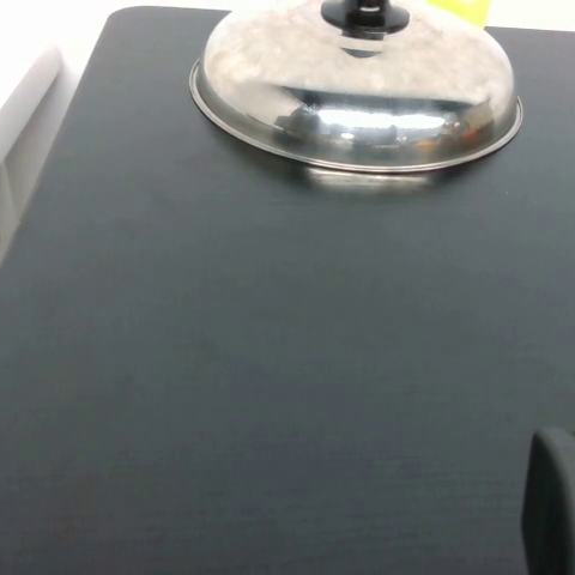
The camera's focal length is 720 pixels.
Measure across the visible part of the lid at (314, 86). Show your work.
Real size ~ 19.9 cm
Endpoints: (192, 86), (514, 86)
Size in pixels = 514 - 192 = 322 px
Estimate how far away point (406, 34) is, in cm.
44.4
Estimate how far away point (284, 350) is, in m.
0.281
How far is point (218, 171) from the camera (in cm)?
38.3
